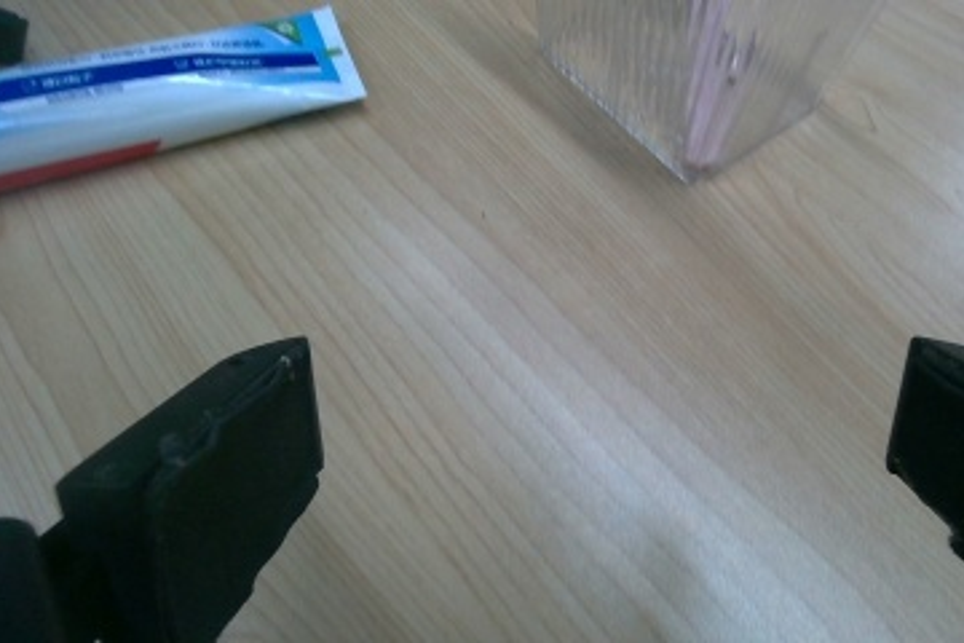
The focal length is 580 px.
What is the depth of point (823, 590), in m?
0.161
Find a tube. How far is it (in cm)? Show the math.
Pixel: (156, 87)
Edges: (150, 45), (176, 146)
Size in the image = sqrt((176 - 150)^2 + (146 - 45)^2) = 104 px
Actual size ≈ 3.8 cm
Depth = focal length * actual size / size in the image = 580 * 3.8 / 104 = 21.2 cm
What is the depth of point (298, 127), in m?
0.235
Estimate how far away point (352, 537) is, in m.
0.166
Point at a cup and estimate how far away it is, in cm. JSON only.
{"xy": [708, 68], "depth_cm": 18.0}
